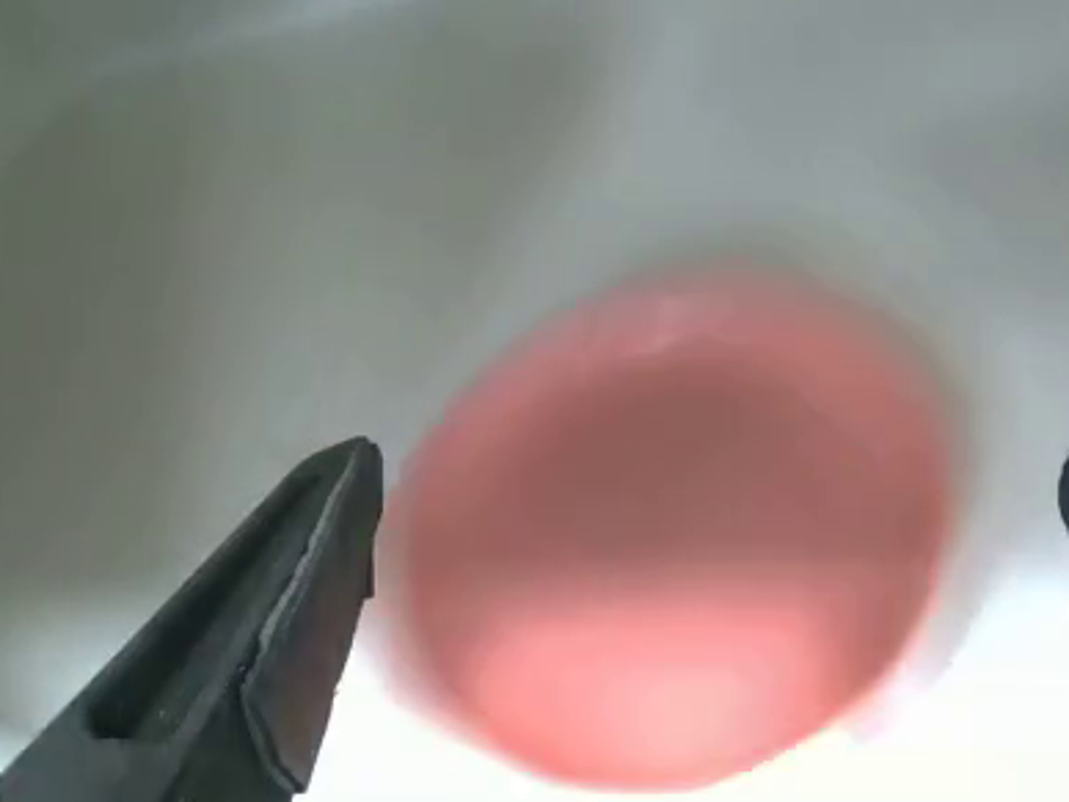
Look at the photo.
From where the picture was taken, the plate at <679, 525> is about 0.295 m away.
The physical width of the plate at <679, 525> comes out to 0.193 m.
